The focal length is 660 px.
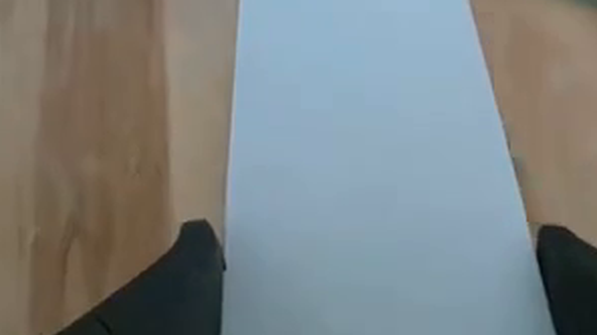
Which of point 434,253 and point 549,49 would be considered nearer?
point 434,253

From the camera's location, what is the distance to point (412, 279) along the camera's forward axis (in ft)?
0.330

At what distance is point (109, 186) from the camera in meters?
0.160

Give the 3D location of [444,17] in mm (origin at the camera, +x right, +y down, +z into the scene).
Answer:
(31, -31, 133)

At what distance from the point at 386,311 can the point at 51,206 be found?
0.093m

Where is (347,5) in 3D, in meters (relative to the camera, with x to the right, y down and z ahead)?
(0.011, -0.035, 0.138)

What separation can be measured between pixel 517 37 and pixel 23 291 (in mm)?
153

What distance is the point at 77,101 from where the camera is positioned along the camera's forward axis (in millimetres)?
176

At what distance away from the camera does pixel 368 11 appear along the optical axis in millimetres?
136

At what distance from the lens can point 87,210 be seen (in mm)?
156

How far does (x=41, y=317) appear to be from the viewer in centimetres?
14.0

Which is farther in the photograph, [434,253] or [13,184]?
[13,184]

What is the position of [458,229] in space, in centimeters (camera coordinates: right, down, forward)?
(2.6, 1.0, 10.5)

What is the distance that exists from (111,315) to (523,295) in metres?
0.059

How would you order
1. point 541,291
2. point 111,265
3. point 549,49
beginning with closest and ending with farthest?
point 541,291 → point 111,265 → point 549,49

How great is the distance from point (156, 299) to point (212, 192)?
8.3 centimetres

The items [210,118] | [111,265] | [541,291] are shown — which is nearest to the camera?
[541,291]

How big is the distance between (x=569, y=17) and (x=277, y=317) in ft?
0.509

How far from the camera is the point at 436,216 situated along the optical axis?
0.106 meters

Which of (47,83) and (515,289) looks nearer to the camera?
(515,289)

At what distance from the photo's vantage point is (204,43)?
191mm

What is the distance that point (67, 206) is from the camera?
156mm
